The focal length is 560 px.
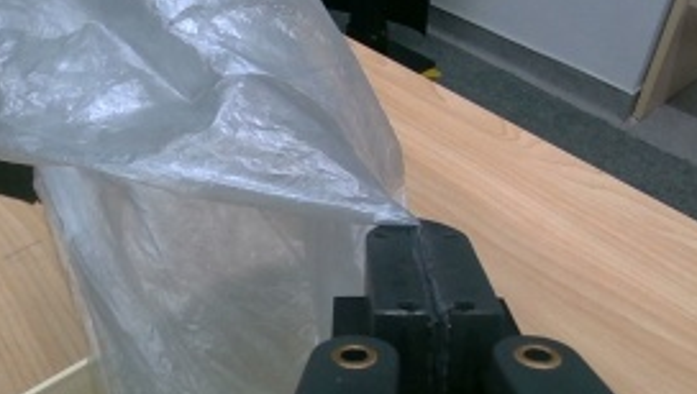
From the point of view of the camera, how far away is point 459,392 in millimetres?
77

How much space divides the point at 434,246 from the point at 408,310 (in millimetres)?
26

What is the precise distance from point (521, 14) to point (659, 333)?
1457mm

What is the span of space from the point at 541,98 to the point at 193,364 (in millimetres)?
1590

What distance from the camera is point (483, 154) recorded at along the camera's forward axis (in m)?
0.456

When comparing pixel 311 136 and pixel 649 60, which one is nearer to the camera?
pixel 311 136

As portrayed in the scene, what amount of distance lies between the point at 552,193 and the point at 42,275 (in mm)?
367

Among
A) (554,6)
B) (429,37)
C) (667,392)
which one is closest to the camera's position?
(667,392)

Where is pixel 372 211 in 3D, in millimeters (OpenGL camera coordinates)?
(5, -3, -123)

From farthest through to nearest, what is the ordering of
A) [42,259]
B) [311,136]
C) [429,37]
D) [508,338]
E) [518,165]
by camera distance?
[429,37]
[518,165]
[42,259]
[311,136]
[508,338]

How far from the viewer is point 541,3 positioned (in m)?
1.545

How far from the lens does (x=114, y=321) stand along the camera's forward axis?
0.136 m

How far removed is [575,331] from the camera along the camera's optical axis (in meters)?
0.327

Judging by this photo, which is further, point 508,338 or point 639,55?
point 639,55

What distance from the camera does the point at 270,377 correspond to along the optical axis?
133 millimetres

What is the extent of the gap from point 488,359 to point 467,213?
1.125ft

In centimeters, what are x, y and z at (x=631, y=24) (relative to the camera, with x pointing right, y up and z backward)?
(70.3, 42.8, -138.2)

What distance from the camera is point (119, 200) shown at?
14.2cm

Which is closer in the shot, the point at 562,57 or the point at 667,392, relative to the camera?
the point at 667,392

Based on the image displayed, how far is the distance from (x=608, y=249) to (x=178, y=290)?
324 mm

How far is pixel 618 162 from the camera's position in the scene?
4.470 ft

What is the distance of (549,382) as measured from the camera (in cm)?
6.3

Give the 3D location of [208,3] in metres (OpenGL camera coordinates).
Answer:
(-0.038, 0.053, -0.158)
